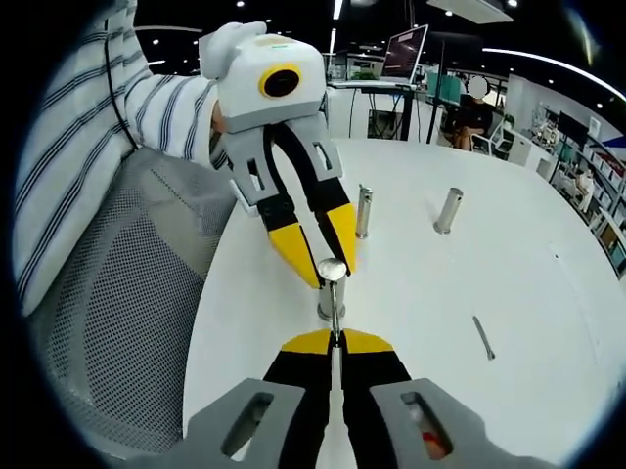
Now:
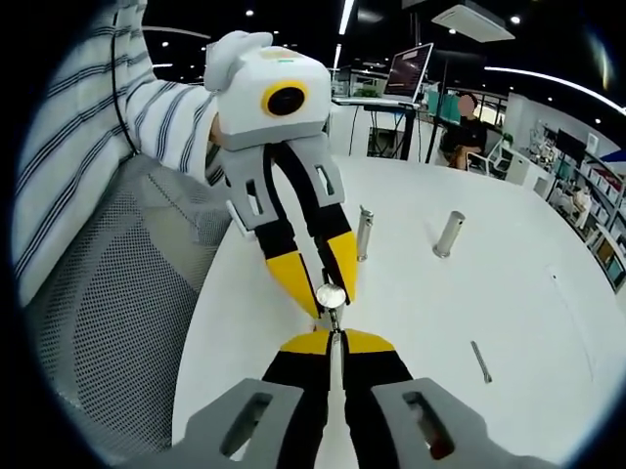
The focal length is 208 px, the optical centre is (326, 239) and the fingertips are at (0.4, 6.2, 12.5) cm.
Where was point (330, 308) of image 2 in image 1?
[331, 281]
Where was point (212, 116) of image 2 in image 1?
[213, 104]
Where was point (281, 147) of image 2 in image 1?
[279, 127]
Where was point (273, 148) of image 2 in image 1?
[272, 128]
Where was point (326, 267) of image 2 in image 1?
[326, 239]
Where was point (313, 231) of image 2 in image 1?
[313, 206]
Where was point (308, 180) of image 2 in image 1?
[307, 156]
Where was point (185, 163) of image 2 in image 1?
[189, 150]
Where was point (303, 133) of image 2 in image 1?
[300, 113]
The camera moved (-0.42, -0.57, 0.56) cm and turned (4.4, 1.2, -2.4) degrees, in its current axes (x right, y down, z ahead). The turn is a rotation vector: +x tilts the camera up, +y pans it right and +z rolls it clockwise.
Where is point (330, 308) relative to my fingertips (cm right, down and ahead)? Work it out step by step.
Match in image 1: (331, 281)
Lens distortion: too large to triangulate
Estimated depth ≈ 12.6 cm
Right of the camera ≈ 0.2 cm
Down from the camera ≈ 4.4 cm
From the fingertips = (right, down, depth) - fingertips = (0.2, 4.4, 12.6) - (0.4, 6.2, 12.5) = (-0.2, -1.8, 0.1) cm
Between the fingers? maybe
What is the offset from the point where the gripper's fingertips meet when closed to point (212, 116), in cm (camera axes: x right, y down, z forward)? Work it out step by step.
Match in image 1: (213, 104)
Lens distortion: too large to triangulate
Estimated depth ≈ 15.0 cm
Right of the camera ≈ -10.9 cm
Down from the camera ≈ -11.7 cm
From the fingertips = (right, down, depth) - fingertips = (-10.9, -11.7, 15.0) - (0.4, 6.2, 12.5) = (-11.3, -17.9, 2.5) cm
Between the fingers? no
